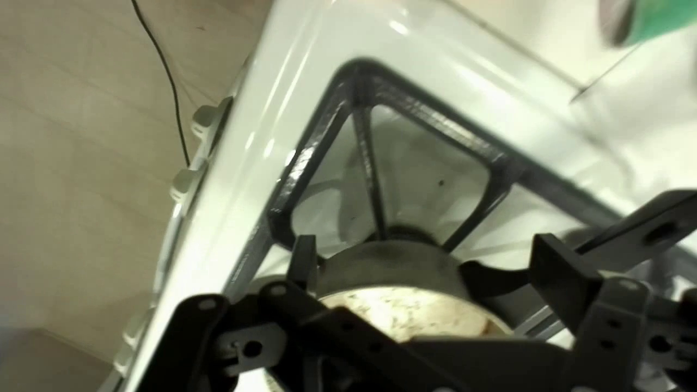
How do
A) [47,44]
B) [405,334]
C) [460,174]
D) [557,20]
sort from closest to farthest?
[557,20]
[460,174]
[405,334]
[47,44]

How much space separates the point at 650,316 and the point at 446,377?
74 millimetres

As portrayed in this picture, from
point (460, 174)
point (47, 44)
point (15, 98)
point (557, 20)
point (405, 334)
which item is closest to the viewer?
point (557, 20)

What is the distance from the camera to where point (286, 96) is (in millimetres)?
248

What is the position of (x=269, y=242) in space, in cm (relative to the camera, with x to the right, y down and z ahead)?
(-6.4, 3.4, 31.1)

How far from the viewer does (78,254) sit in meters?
1.881

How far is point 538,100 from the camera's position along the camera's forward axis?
0.230 meters

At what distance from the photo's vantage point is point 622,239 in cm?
18.6

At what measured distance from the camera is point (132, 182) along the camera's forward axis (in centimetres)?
158.7

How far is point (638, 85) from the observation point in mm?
208

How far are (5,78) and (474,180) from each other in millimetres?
1765

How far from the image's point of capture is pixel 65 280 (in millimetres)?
2007

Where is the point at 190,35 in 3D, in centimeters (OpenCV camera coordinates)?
(-48.9, -49.9, 121.9)

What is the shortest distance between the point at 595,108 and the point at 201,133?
0.910 ft

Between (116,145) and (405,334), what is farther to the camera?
(116,145)

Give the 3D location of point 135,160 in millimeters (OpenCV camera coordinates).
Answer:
(-824, -144, 1524)

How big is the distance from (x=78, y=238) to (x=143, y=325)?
1.639 m

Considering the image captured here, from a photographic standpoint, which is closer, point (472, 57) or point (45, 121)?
point (472, 57)

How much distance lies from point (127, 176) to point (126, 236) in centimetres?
34.5

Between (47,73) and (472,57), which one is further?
(47,73)

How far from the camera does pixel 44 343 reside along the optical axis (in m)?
2.342

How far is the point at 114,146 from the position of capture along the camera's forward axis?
1497 mm

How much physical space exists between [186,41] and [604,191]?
1278 mm
